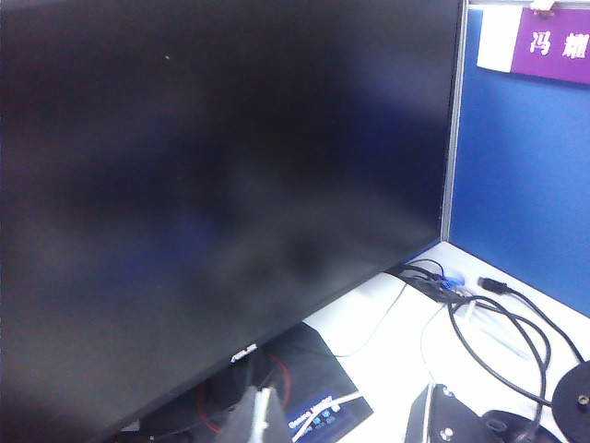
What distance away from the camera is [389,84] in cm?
41.0

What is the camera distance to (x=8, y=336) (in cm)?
30.1

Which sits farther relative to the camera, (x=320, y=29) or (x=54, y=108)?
(x=320, y=29)

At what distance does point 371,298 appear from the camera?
68.9cm

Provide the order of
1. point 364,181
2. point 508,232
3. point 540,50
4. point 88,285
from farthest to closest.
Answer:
point 508,232 → point 540,50 → point 364,181 → point 88,285

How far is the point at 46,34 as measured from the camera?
0.787 ft

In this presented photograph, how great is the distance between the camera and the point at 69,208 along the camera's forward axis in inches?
11.30

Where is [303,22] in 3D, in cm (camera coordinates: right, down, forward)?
(0.1, -15.7, 32.9)

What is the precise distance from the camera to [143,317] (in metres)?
0.36

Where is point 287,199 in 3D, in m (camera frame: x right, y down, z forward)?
(-0.015, -0.022, 0.395)

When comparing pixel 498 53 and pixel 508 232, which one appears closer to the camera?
pixel 498 53

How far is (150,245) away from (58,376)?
12.9 cm

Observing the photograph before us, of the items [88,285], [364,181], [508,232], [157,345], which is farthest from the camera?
[508,232]

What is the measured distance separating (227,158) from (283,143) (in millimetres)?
55

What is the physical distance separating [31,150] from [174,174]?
0.302 feet

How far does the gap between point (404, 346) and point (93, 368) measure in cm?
41.2

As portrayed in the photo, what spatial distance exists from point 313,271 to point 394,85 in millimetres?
211

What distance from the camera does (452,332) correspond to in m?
0.61

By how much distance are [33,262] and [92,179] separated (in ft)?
0.23

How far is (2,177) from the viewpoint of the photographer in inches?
10.13

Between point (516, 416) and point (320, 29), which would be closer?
point (320, 29)

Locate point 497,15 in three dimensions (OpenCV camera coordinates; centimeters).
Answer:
(27.9, -29.8, 60.4)

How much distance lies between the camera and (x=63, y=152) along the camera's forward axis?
0.887ft
